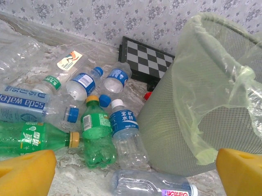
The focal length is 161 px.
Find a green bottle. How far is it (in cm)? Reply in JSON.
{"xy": [96, 136], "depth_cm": 31.1}
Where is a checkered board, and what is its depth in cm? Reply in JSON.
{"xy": [148, 57], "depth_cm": 59.7}
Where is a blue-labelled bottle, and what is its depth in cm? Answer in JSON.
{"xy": [127, 136], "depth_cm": 33.5}
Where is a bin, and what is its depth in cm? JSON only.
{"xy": [184, 122], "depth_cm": 23.9}
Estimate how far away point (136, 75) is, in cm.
53.2
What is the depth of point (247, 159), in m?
0.074
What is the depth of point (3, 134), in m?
0.250
